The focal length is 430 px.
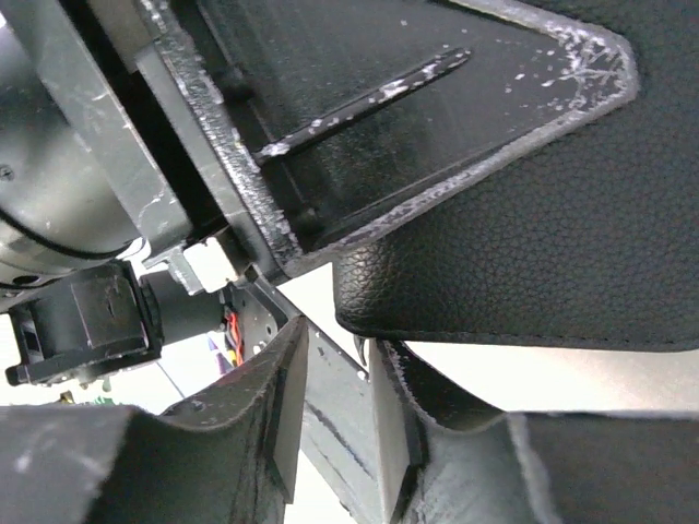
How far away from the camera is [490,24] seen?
0.09 m

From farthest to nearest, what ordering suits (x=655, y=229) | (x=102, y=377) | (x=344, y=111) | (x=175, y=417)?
(x=102, y=377) → (x=655, y=229) → (x=344, y=111) → (x=175, y=417)

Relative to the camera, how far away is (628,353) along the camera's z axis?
0.14 meters

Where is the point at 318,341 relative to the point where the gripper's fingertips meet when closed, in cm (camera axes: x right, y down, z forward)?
(-1.7, 3.0, 13.5)

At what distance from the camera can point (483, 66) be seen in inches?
3.42

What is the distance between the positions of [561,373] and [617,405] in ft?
0.07

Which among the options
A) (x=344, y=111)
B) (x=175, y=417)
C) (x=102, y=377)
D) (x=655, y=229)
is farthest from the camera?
(x=102, y=377)

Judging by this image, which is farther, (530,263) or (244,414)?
(530,263)

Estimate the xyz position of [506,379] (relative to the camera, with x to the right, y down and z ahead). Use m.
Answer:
(0.065, 0.047, 0.176)

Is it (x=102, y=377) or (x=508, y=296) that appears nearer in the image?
(x=508, y=296)

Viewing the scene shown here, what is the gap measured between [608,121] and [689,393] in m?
0.09

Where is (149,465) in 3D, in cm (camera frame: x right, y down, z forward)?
(-1.6, 1.6, 3.4)

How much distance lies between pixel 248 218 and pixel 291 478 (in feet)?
0.20

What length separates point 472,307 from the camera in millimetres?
110

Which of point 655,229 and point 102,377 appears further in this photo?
point 102,377

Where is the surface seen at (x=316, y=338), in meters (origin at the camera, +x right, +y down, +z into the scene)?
(-0.022, 0.049, 0.286)

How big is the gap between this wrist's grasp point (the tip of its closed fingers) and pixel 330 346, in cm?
13.0

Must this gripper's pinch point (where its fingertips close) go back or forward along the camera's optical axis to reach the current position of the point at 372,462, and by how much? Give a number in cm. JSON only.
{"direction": "forward", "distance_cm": 11.2}

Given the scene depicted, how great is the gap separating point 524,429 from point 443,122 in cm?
7.2

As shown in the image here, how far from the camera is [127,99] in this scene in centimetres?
7.7

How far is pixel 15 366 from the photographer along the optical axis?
10.54 inches

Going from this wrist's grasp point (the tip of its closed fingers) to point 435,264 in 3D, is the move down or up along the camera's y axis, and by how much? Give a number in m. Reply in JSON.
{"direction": "up", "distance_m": 0.020}

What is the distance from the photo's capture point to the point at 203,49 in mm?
81

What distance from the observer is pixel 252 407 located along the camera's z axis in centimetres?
7.3

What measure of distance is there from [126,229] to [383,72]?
0.07m

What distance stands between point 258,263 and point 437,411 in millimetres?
43

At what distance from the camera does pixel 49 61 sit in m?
0.07
